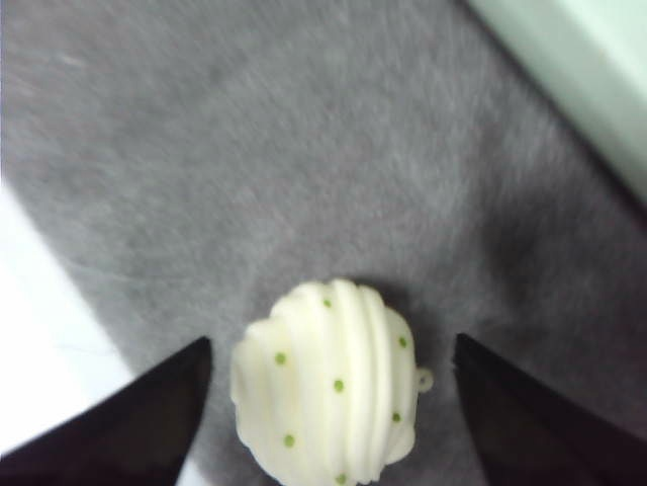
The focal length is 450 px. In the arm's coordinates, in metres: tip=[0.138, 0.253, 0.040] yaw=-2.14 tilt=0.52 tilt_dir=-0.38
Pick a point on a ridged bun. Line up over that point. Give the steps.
Ridged bun: pixel (330, 379)
Where the gripper would land: (335, 351)
Offset right in the image: about -0.001 m
Offset up in the image: about -0.006 m
Image right, in the arm's axes = (cos(yaw), sin(yaw)) = (cos(-2.14), sin(-2.14)) = (-0.539, -0.842)
Image up, in the arm's axes = (-sin(yaw), cos(yaw)) = (0.842, -0.539)
Move = offset right * image right + offset up * image up = -0.001 * (-0.539, -0.842) + (-0.006) * (0.842, -0.539) = (-0.005, 0.004) m
Goal = tip + move = (0.138, 0.253) + (-0.005, 0.004) = (0.133, 0.257) m
Length of the move = sqrt((-0.005)^2 + 0.004^2) = 0.006 m
Lined up to begin with (within 0.02 m)? 0.006 < 0.02, so yes
